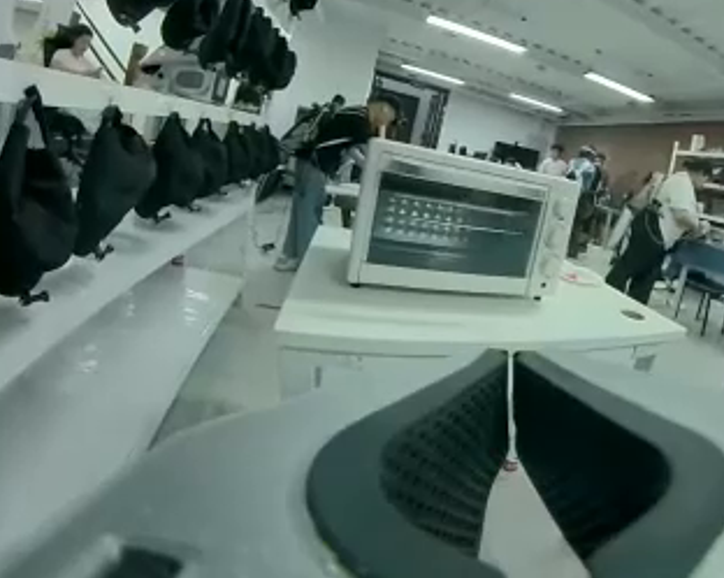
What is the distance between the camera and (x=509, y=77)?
149.99 inches

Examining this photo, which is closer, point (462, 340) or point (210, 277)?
point (462, 340)

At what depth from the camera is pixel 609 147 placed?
3932 millimetres

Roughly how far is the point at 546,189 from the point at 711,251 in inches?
107.43

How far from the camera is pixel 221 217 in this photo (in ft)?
4.89

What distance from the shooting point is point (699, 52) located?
1.80 meters

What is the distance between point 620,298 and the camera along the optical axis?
0.74m

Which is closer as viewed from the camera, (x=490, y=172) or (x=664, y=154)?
(x=490, y=172)

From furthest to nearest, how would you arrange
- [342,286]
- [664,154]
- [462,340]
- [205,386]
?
1. [664,154]
2. [205,386]
3. [342,286]
4. [462,340]

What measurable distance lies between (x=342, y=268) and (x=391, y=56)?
4375 mm

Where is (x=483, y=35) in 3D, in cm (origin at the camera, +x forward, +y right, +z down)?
(291.9, 111.9, -265.7)

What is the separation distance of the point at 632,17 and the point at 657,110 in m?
2.27

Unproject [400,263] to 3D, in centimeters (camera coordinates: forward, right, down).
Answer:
(65.9, 6.8, -4.5)

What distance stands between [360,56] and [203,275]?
3466 millimetres

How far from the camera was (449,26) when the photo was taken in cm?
293.3

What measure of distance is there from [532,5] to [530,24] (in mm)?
493

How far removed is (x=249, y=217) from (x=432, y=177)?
1.57 m

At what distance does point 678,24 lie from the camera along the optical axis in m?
1.68

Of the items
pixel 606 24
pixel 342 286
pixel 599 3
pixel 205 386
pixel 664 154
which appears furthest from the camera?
pixel 664 154

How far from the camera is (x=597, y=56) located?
10.018 ft

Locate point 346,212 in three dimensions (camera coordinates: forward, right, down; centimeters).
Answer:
(229.2, -10.8, -47.8)

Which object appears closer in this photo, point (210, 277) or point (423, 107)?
point (210, 277)

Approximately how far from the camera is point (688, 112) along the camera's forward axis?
111.88 inches
